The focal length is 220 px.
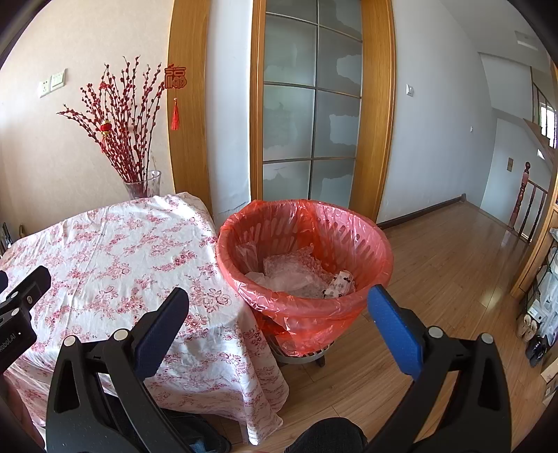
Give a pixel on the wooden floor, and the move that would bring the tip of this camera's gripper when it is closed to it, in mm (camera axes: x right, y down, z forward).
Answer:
(435, 278), offset (1101, 331, 1050)

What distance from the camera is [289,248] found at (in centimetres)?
47.9

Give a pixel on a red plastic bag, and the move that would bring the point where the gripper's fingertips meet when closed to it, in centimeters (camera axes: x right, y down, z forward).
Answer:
[348,223], offset (14.0, -4.3, 28.7)

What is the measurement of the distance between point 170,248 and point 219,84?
29.87 inches

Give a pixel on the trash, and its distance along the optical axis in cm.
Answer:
(296, 275), 41.4 cm

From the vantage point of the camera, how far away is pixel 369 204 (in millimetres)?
1580

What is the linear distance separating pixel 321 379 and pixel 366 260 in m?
0.649

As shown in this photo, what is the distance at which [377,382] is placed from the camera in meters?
0.658

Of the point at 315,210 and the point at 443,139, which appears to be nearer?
the point at 315,210

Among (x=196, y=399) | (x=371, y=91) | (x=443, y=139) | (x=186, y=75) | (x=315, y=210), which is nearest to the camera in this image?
(x=196, y=399)

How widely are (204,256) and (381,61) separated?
5.357ft

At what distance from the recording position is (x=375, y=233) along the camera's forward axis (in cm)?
35.6

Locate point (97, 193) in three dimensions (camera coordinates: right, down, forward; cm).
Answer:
(-80.9, -14.7, 69.9)

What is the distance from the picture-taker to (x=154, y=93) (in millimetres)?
630

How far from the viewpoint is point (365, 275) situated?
1.201ft

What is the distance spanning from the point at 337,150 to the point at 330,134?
0.136 m

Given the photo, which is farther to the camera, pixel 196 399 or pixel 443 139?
pixel 443 139

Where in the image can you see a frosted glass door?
(310, 115)

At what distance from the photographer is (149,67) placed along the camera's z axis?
56.4 centimetres

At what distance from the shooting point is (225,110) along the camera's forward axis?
808 mm

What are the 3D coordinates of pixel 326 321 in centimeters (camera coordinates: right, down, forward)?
(5.7, 11.3, 23.2)
